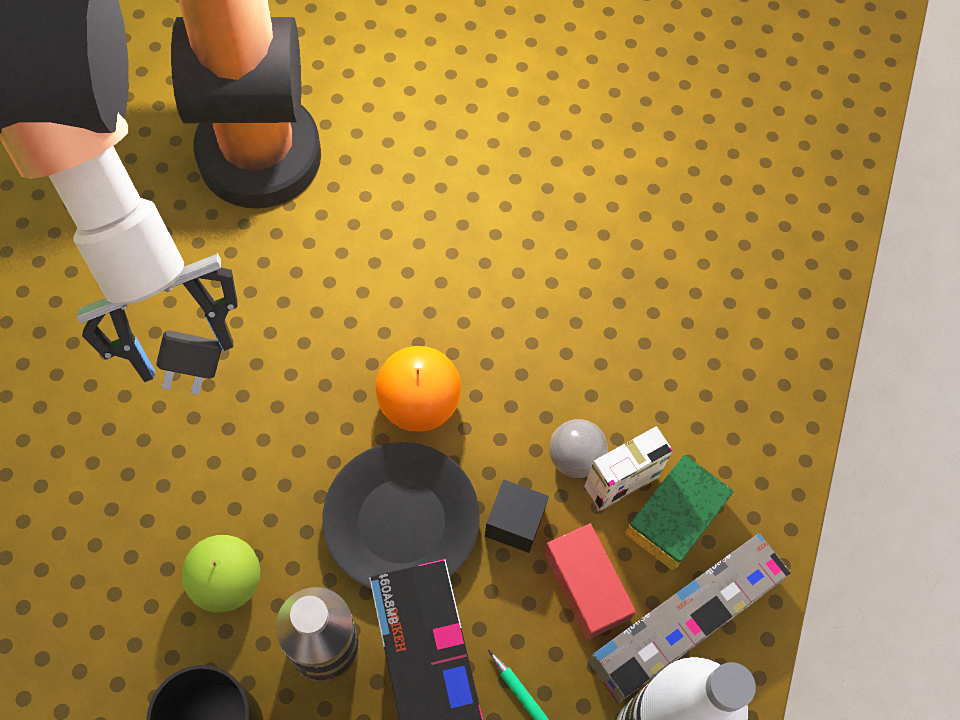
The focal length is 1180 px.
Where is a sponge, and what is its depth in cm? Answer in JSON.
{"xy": [678, 512], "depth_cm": 110.5}
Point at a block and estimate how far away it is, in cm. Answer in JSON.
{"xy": [516, 516], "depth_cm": 108.9}
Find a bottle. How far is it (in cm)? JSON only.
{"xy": [318, 634], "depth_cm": 95.9}
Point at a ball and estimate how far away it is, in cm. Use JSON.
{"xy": [577, 447], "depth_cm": 110.9}
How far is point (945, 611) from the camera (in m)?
1.833
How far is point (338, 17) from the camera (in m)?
1.374
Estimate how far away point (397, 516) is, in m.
1.128
